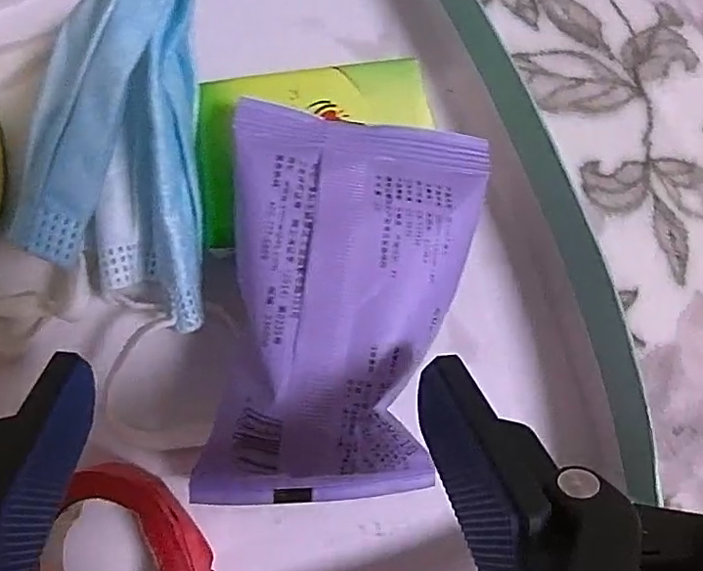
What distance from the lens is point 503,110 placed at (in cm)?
16.3

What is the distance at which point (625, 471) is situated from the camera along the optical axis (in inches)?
5.87

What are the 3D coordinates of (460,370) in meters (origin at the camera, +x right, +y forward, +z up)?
(0.020, 0.109, -0.016)

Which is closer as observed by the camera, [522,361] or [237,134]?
[237,134]

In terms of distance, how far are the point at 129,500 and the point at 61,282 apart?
0.220 feet

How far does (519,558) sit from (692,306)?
0.451 ft

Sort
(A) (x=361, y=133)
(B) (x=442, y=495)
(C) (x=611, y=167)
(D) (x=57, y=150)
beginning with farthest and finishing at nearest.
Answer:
(C) (x=611, y=167), (B) (x=442, y=495), (A) (x=361, y=133), (D) (x=57, y=150)

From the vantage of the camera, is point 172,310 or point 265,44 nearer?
point 172,310

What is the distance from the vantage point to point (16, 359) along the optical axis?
0.16 meters

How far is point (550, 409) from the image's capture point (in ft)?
0.54

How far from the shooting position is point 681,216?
181 millimetres

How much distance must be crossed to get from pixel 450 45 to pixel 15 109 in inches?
5.67

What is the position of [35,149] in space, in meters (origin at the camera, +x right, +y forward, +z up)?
(-0.074, 0.125, 0.031)

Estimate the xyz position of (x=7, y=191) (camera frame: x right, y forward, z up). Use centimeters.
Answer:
(-10.7, 16.4, 2.8)

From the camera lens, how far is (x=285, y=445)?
129 mm

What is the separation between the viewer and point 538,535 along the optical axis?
0.08 meters

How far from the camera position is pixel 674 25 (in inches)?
7.67

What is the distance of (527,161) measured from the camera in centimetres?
16.1

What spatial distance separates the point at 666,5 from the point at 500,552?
21.3cm

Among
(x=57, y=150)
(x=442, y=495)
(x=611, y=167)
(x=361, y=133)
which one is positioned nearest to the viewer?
(x=57, y=150)

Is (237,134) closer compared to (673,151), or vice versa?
(237,134)

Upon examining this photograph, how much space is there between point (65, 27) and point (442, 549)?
17.7cm

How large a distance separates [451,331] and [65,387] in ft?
0.35
